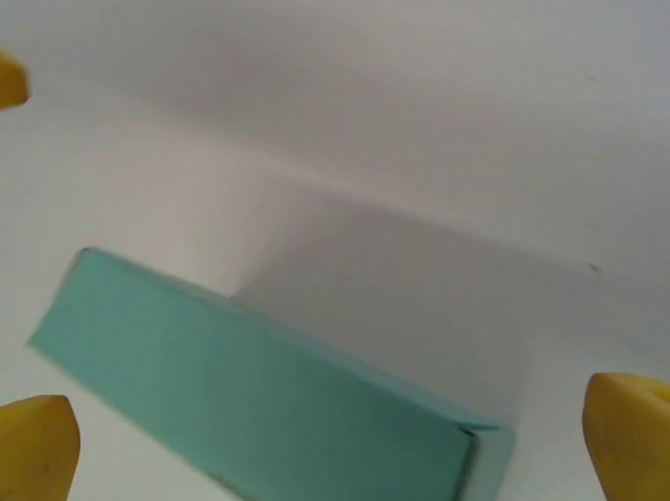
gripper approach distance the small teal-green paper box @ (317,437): 21 mm
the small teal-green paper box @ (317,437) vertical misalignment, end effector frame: down 32 mm
